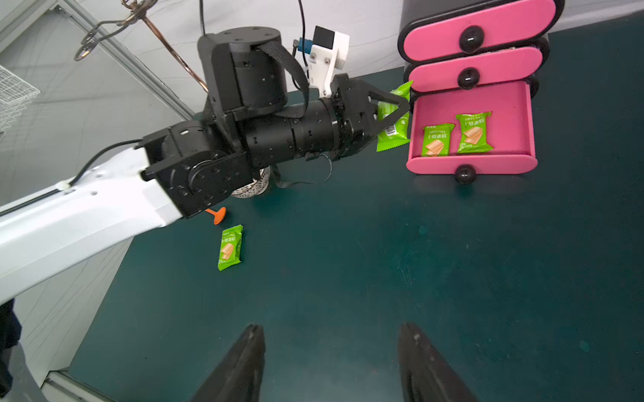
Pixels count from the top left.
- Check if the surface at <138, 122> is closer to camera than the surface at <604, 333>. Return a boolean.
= False
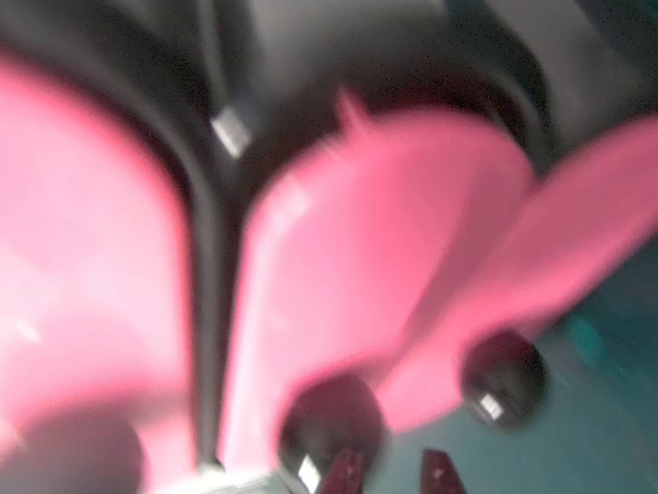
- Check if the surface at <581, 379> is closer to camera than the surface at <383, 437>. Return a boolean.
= False
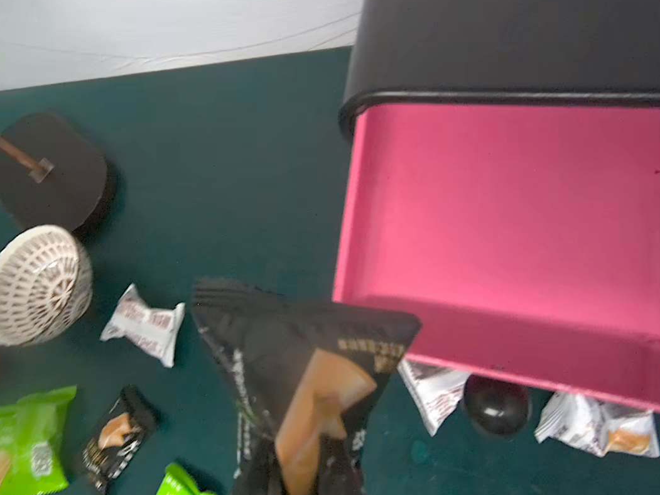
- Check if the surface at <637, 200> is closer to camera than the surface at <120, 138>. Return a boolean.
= True
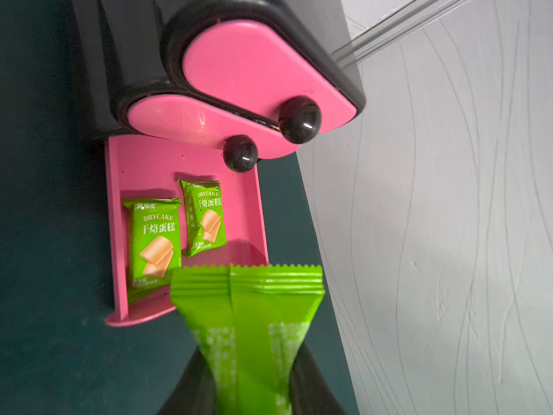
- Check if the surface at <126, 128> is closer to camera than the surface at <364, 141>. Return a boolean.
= True
